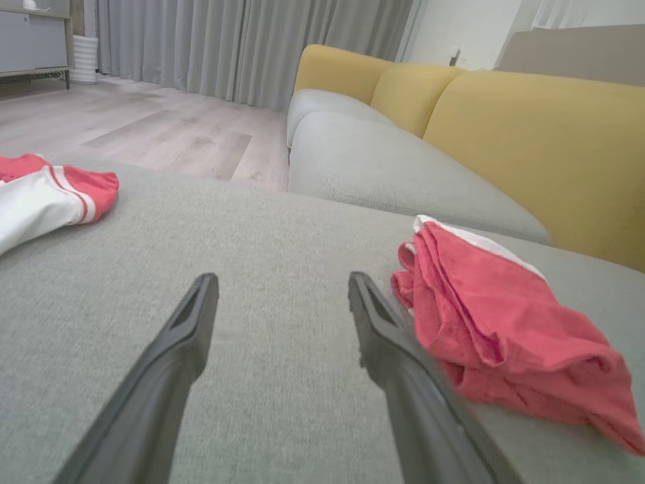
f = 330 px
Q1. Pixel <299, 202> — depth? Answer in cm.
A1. 45.6 centimetres

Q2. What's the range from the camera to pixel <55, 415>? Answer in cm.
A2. 14.9 centimetres

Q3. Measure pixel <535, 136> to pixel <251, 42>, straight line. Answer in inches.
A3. 126.1 inches

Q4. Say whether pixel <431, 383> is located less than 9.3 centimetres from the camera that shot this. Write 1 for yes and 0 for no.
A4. 1

